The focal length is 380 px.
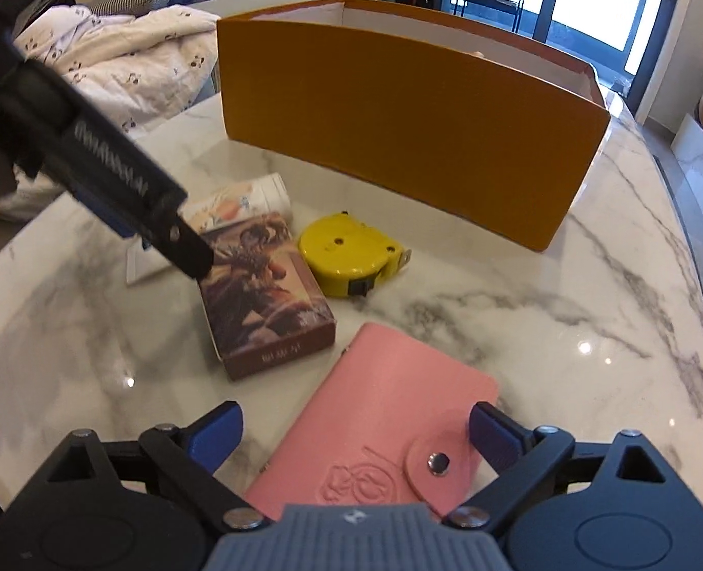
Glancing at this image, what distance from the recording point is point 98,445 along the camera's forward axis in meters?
0.07

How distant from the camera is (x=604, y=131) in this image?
0.17m

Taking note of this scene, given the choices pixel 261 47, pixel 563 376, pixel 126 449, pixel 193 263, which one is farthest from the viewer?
pixel 261 47

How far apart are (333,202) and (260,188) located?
0.198 feet

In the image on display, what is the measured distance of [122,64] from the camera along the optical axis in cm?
59.8

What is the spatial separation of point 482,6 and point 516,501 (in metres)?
3.04

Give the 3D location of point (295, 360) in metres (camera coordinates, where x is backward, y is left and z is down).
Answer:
(-0.185, 0.028, 0.037)

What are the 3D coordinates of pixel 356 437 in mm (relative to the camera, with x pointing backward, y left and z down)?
(-142, -2, 59)

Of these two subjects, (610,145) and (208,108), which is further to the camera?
(610,145)

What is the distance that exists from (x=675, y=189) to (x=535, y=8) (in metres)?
1.65

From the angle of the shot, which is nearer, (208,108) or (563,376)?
(563,376)

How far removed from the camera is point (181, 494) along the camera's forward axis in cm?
6.2

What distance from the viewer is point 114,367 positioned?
0.570ft

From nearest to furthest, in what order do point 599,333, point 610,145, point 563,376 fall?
point 563,376
point 599,333
point 610,145

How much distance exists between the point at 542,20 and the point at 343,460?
3.03 meters

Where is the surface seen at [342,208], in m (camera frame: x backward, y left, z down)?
(-0.266, 0.006, -0.054)

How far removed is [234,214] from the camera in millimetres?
220

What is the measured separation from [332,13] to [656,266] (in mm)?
432

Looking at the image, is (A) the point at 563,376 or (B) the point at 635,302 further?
(B) the point at 635,302

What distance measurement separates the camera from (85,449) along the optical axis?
6.8 cm

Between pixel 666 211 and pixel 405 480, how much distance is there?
1.472 feet

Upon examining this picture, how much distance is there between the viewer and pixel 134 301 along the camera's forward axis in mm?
202

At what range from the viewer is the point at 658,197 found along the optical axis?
359 mm
